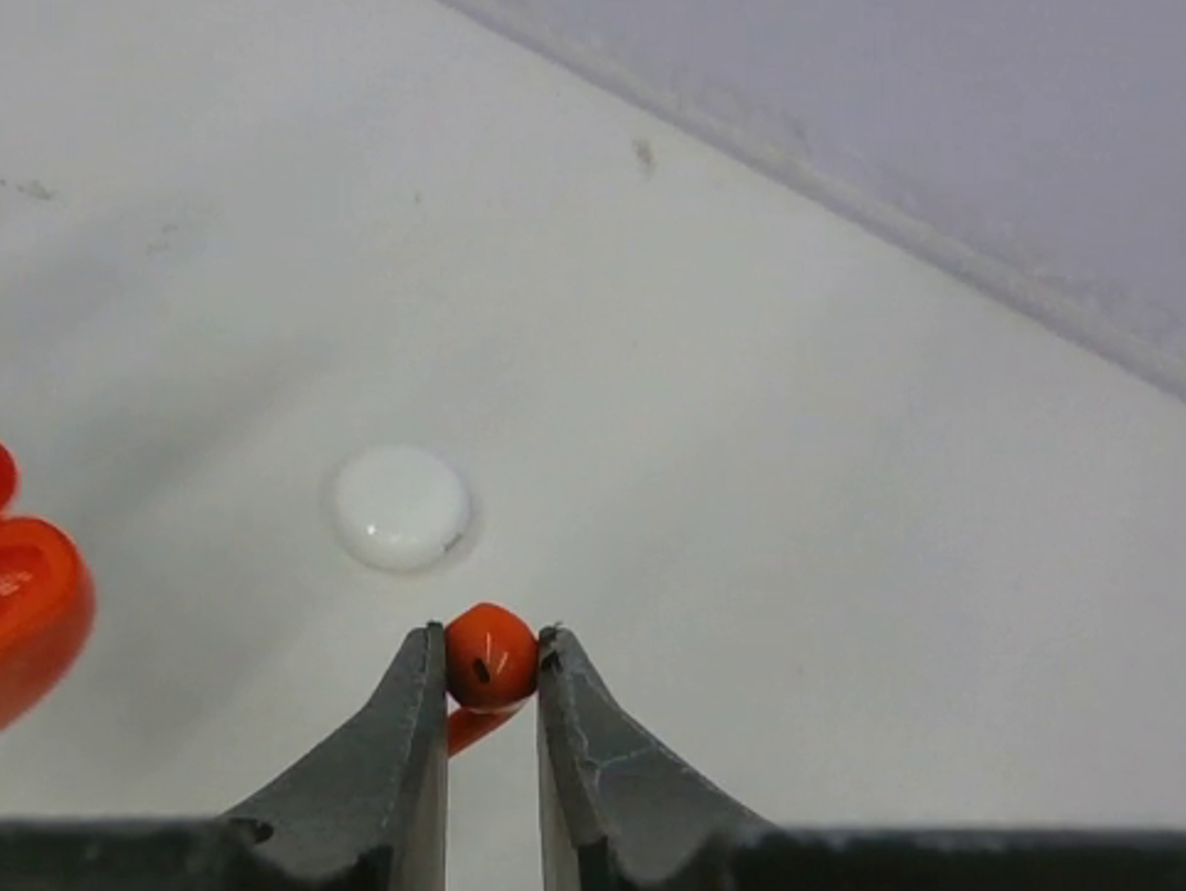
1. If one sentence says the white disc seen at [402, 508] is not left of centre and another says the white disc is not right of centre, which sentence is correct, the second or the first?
the second
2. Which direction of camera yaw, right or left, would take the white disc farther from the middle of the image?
right
